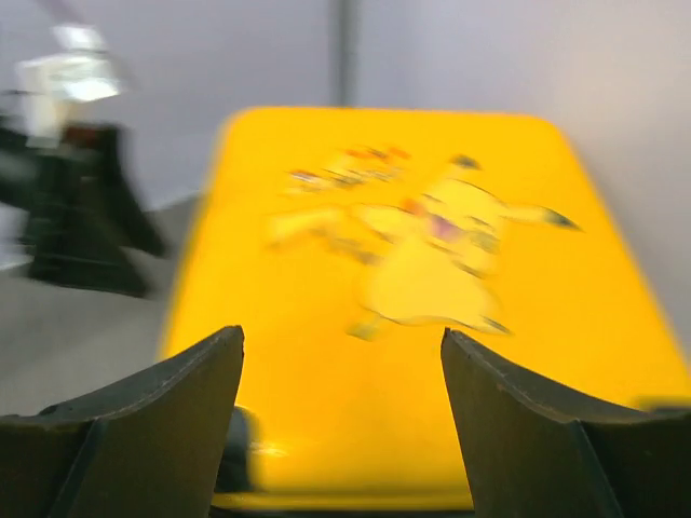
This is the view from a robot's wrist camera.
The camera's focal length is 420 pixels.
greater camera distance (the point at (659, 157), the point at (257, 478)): the point at (659, 157)
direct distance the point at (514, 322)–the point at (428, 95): 450 mm
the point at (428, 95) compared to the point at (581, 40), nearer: the point at (581, 40)
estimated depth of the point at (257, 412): 244 mm
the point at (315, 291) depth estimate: 293 mm
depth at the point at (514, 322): 289 mm
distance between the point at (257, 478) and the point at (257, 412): 35 mm
